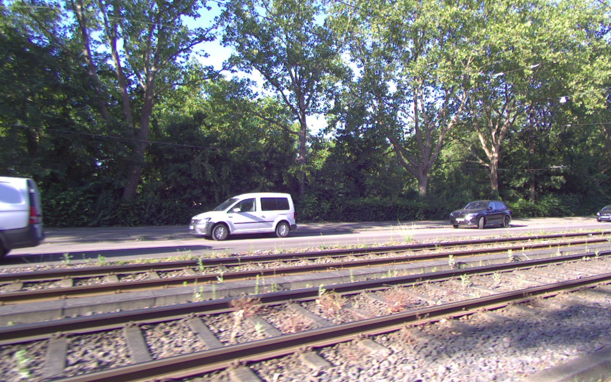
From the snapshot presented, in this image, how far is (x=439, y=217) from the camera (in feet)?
93.3

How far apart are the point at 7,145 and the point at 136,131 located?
593 cm

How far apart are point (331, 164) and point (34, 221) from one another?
19291mm

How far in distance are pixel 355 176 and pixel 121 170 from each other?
17.3 m

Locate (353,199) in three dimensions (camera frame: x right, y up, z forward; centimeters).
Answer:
(319, -52, 2497)

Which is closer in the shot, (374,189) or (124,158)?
(124,158)

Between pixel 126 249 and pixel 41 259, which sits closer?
pixel 41 259

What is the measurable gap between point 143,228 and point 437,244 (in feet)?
39.5

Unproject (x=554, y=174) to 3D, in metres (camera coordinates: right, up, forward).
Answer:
(24.02, 1.50, 36.45)

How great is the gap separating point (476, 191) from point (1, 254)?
3331 centimetres

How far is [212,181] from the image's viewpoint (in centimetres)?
2015

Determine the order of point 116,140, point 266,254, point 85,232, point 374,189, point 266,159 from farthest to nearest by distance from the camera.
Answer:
point 374,189, point 266,159, point 116,140, point 85,232, point 266,254

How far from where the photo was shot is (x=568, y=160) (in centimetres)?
4111

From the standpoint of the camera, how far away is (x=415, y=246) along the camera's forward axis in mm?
10764

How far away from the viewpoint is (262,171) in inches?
877

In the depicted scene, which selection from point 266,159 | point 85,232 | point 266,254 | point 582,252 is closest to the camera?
point 266,254

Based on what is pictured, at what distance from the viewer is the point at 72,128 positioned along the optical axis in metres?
16.5

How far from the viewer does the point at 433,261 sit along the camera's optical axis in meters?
7.88

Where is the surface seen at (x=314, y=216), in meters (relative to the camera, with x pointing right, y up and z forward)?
(0.54, -1.53, 23.35)

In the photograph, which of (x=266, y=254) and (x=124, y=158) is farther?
(x=124, y=158)

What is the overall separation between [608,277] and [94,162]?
18786 millimetres

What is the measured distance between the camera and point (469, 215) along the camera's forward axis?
71.7ft

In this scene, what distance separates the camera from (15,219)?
8355mm
